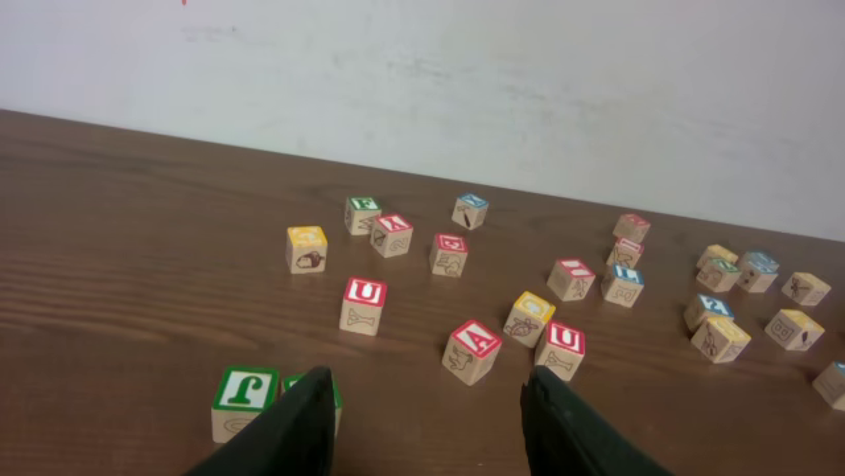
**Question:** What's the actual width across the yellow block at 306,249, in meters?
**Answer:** 0.034 meters

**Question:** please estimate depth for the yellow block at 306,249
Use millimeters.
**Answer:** 374 millimeters

